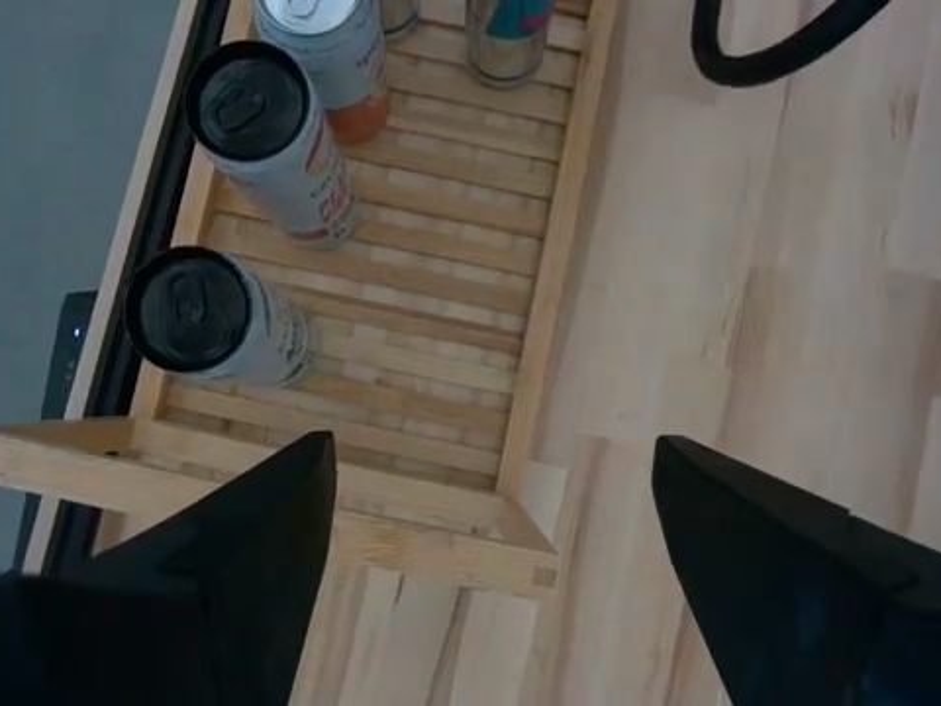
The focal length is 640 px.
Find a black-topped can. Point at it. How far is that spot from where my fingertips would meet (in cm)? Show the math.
Where the fingertips would meet: at (512, 470), depth ≈ 11.0 cm
Black-topped can: at (249, 99), depth ≈ 27.5 cm
Forward = object depth − fingertip depth = 27.5 − 11.0 = 16.5 cm
Right of the fingertips ≈ -9.9 cm
Down from the fingertips ≈ -13.2 cm
Distance = √(forward² + right² + down²) = √(16.5² + (-9.9)² + (-13.2)²) = 23.3 cm
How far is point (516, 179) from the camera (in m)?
0.430
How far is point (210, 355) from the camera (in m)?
0.265
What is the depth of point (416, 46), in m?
0.437
